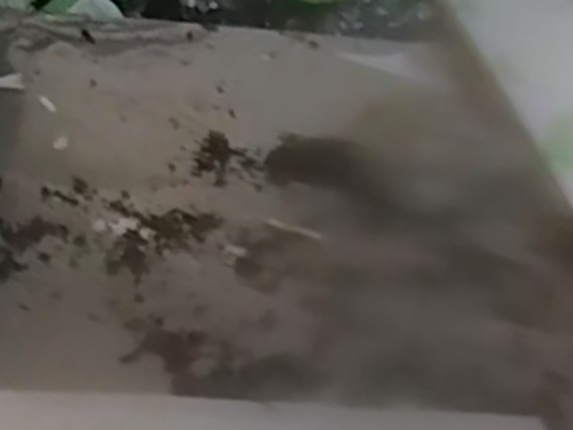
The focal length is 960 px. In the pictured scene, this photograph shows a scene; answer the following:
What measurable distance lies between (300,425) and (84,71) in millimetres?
495

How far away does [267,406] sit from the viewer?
2.243 ft

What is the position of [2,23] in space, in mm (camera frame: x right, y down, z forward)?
(-327, -221, 1069)

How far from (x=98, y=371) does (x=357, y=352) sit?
0.197 meters

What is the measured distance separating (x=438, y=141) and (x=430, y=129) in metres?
0.024

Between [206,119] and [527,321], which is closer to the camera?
[527,321]

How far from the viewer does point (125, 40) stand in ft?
3.547

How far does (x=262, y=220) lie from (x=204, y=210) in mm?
54

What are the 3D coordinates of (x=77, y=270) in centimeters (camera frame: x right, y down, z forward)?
(-16.8, 4.4, 76.5)

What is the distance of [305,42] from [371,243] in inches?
14.55

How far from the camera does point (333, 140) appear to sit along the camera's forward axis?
983 millimetres

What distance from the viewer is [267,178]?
920mm

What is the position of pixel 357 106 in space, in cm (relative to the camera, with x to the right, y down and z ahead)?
(7.3, -11.7, 103.9)

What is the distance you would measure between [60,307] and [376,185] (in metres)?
0.347

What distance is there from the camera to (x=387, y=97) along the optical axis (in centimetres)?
106.5

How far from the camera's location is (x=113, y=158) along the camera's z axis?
2.899 ft

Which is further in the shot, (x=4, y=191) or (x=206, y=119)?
(x=206, y=119)

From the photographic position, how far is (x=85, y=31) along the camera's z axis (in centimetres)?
108.4

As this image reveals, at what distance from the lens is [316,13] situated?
1.512m

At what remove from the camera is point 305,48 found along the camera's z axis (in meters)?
1.143
